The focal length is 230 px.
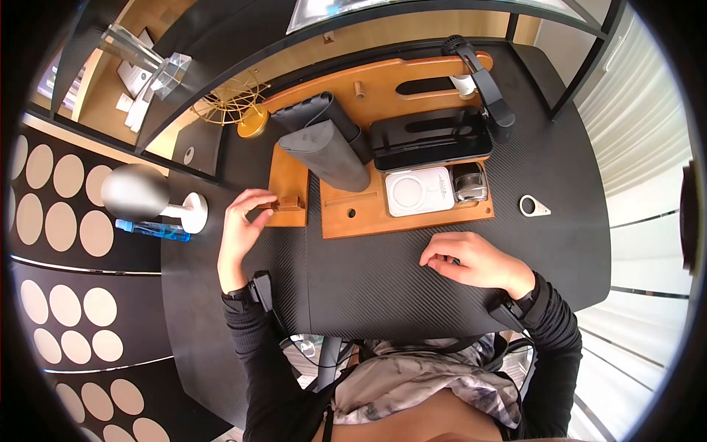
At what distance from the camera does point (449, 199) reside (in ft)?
0.988

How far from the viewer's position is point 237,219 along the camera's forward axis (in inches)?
12.24

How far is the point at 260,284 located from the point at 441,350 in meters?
0.363

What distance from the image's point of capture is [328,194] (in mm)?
365

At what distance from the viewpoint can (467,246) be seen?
0.243 m

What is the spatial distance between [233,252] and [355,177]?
0.710 feet

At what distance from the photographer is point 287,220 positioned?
1.293 ft

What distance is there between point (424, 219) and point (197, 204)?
518 mm

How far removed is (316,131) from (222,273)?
0.873ft

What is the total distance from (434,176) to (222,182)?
0.484m

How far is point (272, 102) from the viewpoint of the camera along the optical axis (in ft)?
0.711

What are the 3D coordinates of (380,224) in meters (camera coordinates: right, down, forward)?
(0.036, 0.009, 0.334)

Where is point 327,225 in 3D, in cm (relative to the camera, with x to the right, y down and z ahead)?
(-4.7, 1.1, 36.0)

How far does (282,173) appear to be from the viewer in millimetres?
408

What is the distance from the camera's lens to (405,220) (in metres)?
0.325

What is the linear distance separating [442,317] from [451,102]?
1.164ft

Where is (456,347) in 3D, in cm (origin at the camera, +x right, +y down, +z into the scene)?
(20.4, 26.1, 37.1)

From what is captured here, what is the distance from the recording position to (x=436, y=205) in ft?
1.002
